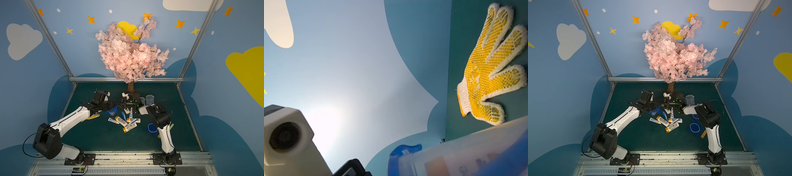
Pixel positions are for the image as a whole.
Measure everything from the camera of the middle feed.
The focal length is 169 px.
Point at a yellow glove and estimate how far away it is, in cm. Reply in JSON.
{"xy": [489, 70], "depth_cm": 26.9}
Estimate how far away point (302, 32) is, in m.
0.532
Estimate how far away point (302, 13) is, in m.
0.513
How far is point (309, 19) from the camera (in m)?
0.519
